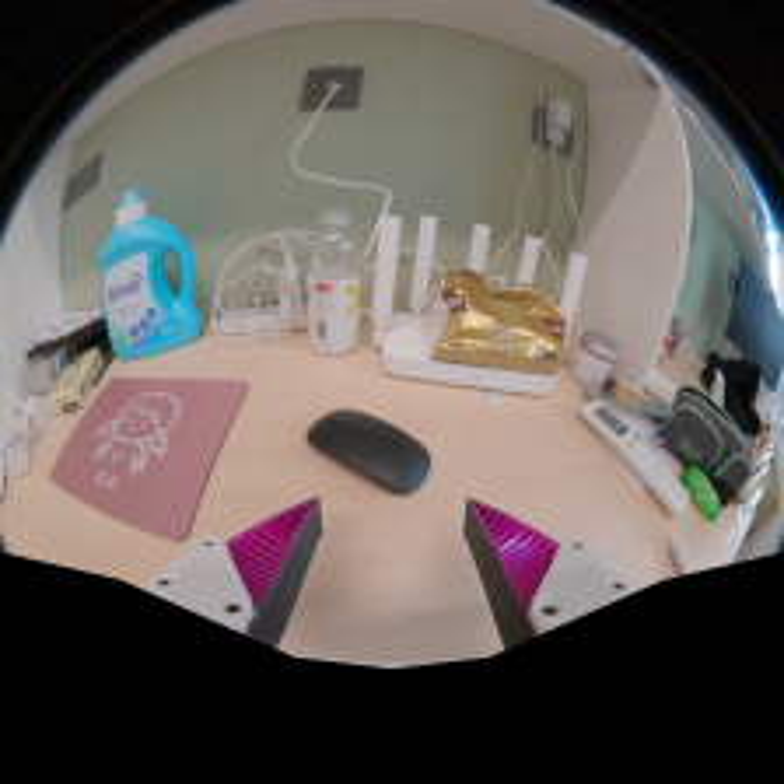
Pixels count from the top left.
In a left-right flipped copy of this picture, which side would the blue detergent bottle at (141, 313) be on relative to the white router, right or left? right
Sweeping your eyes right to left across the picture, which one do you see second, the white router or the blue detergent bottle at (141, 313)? the blue detergent bottle
